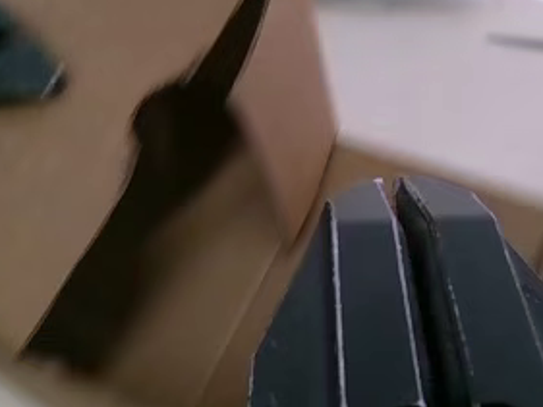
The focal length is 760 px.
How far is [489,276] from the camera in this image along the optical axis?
0.229 feet

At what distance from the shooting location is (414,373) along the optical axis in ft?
0.204

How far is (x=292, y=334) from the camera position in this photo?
67mm

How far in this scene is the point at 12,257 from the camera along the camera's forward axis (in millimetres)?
142

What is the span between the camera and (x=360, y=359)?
6.3 centimetres

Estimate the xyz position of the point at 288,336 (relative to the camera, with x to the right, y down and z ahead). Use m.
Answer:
(0.002, 0.012, 0.067)

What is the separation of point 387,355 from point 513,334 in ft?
0.037

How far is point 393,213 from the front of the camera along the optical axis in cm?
8.2

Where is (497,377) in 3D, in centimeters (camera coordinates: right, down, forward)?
(1.9, 1.4, 6.1)

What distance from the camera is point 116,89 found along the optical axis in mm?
146

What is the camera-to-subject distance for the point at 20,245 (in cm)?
14.2

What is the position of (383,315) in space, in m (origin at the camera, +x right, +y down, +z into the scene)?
(0.010, 0.010, 0.067)

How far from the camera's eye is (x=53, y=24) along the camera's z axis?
0.519 ft
